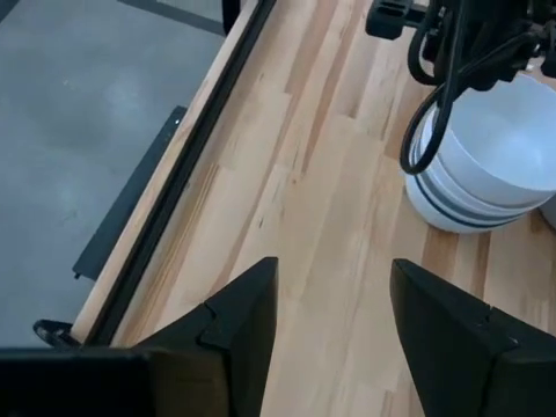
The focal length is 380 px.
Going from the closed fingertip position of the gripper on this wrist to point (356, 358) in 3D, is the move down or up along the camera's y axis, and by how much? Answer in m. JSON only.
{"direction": "down", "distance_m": 0.155}

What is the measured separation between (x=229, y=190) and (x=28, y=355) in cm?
46.4

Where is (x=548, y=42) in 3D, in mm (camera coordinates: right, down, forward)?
(210, -129, 273)

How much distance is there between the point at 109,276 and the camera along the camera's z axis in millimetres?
437

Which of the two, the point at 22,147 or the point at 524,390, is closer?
the point at 524,390

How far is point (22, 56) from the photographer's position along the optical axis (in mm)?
1633

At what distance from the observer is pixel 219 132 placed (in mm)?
529

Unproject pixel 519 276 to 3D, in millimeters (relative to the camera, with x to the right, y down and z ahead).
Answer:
(322, 90, 472)

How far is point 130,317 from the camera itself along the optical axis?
0.429 m

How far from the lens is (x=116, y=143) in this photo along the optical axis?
58.97 inches

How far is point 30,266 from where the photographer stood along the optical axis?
1304 mm

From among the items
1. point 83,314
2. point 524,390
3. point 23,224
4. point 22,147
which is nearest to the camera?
point 524,390

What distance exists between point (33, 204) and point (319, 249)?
4.253ft

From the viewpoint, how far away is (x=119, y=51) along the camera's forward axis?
167.1cm

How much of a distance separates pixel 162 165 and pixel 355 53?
349mm

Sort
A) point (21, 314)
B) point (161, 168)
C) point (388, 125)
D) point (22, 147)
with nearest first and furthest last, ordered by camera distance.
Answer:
point (161, 168)
point (388, 125)
point (21, 314)
point (22, 147)

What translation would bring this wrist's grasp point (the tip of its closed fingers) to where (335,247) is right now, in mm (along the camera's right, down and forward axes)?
(55, 30, 368)

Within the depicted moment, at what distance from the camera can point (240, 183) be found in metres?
0.502

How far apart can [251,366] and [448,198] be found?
1.259 ft

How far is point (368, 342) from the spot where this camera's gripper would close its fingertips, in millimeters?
366

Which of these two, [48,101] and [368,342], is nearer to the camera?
[368,342]

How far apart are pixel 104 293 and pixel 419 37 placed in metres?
0.416

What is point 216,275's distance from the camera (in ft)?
1.499

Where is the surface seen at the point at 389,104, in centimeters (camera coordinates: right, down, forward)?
(17.2, -15.9, 56.4)

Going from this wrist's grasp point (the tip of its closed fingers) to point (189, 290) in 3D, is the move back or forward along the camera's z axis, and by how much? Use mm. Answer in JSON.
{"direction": "forward", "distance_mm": 341}

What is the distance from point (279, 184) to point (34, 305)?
44.98 inches

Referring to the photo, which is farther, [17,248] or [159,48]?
[159,48]
